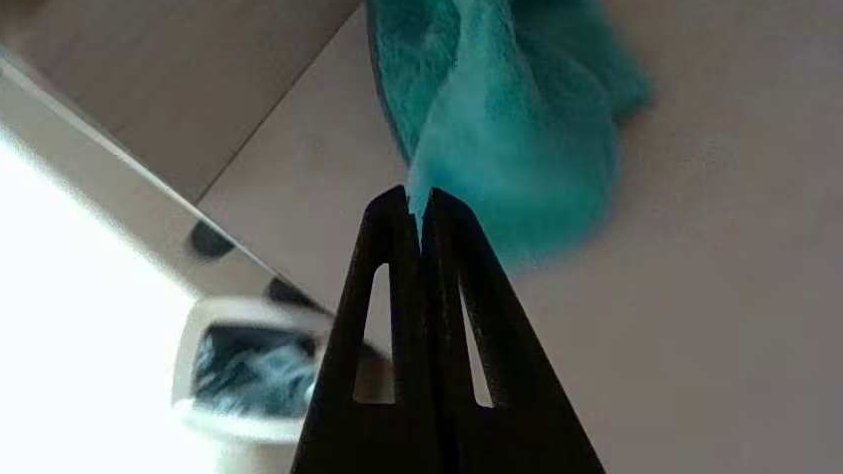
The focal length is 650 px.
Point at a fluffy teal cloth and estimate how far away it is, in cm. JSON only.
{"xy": [513, 85], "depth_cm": 25.8}
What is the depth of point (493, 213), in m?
0.284
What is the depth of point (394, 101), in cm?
30.4
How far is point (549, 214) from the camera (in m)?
0.283
